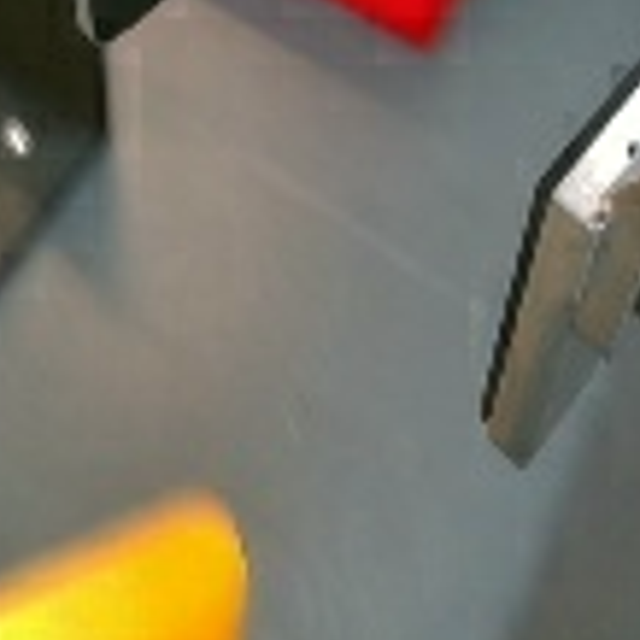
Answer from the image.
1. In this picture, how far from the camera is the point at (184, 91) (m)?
Roughly 0.395 metres from the viewpoint.
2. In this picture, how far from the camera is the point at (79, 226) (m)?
Roughly 0.354 metres from the viewpoint.
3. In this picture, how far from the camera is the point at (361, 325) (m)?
Roughly 0.349 metres from the viewpoint.
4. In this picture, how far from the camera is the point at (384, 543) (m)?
Roughly 0.309 metres from the viewpoint.
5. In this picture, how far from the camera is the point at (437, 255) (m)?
Roughly 0.369 metres from the viewpoint.
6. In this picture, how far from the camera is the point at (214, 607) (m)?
Roughly 0.134 metres from the viewpoint.
